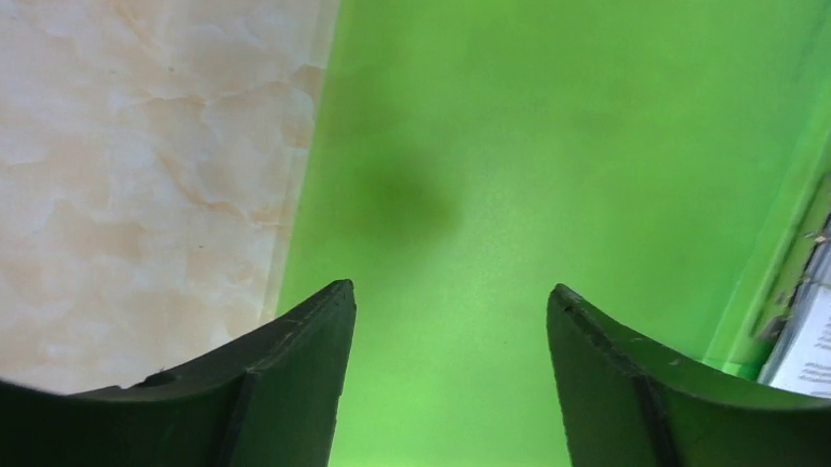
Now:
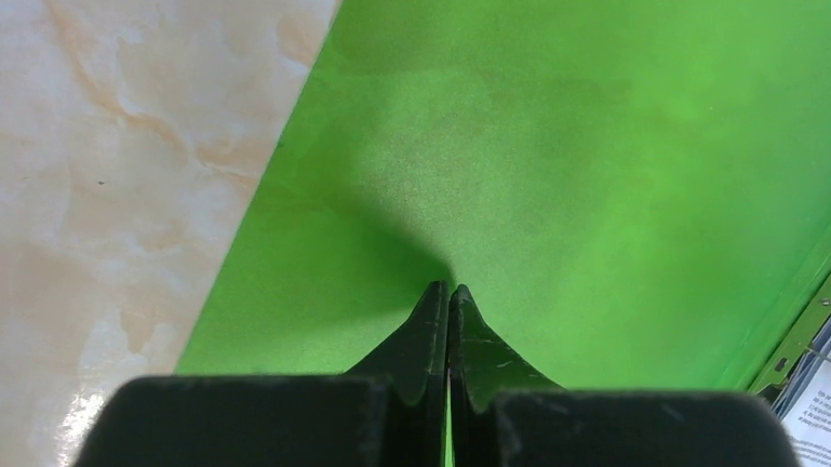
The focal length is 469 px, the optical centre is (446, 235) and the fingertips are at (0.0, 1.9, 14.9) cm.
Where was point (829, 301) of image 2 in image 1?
[813, 232]
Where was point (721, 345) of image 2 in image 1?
[714, 288]
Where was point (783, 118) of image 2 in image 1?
[702, 88]
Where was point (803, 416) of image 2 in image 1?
[820, 343]
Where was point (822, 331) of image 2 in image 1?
[814, 260]
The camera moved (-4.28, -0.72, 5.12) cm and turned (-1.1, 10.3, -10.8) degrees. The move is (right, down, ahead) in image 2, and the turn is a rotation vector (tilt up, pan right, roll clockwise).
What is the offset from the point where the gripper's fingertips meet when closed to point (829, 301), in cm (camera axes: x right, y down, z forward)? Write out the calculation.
In image 1: (813, 232)
Lens distortion: small
Without the rotation = (813, 232) rotated by (1.1, -10.3, 10.8) degrees = (689, 278)
Shift in x = 689 - 829 = -140 px
Pixels from centre = 689 - 446 = 243 px
Depth = (focal length * move right - pixels from centre * move ahead) / shift = (469 * (-4.28) - 243 * 5.12) / (-140) = (-2007.32 - 1244.16) / (-140) = -3251.48 / (-140) = 23.2 cm
Right of the camera ~ 19.3 cm
Down from the camera ~ 3.3 cm
From the fingertips = (right, down, depth) - fingertips = (19.3, 3.3, 23.2) - (0.0, 1.9, 14.9) = (19.3, 1.4, 8.3) cm
If I closed now, would that point be between the fingertips? no
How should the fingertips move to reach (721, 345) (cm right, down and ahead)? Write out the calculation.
In image 1: (714, 288)
Lens distortion: small
Without the rotation = (714, 288) rotated by (1.1, -10.3, 10.8) degrees = (599, 313)
Shift in x = 599 - 721 = -122 px
Pixels from centre = 599 - 446 = 153 px
Depth = (focal length * move right - pixels from centre * move ahead) / shift = (469 * (-4.28) - 153 * 5.12) / (-122) = (-2007.32 - 783.36) / (-122) = -2790.68 / (-122) = 22.9 cm
Right of the camera ~ 13.6 cm
Down from the camera ~ 5.4 cm
From the fingertips = (right, down, depth) - fingertips = (13.6, 5.4, 22.9) - (0.0, 1.9, 14.9) = (13.6, 3.5, 8.0) cm
If I closed now, would that point be between the fingertips? no
